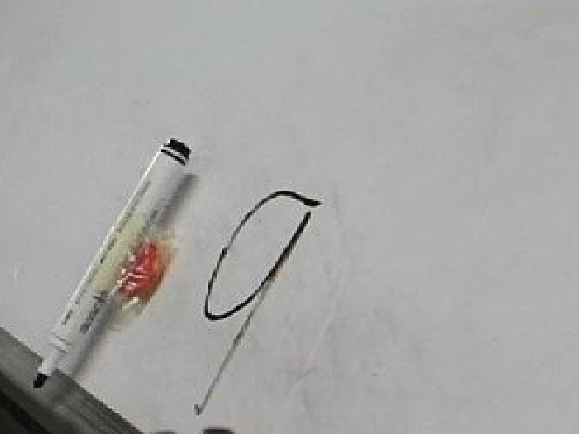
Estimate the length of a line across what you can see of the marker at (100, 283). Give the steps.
True size ≈ 13.9 cm
Endpoints: (38, 388), (184, 144)
Size in pixels = √((184 − 38)² + (388 − 144)²) = 284 px
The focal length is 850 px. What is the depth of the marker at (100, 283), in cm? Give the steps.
Distance from the camera = focal length × true size ÷ size in pixels = 850 × 13.9 ÷ 284 = 41.6 cm
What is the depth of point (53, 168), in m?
0.53
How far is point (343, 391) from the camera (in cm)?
32.2
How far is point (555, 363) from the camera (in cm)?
27.5
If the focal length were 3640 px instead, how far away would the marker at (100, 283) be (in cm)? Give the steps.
Distance from the camera = focal length × true size ÷ size in pixels = 3640 × 13.9 ÷ 284 = 178.2 cm
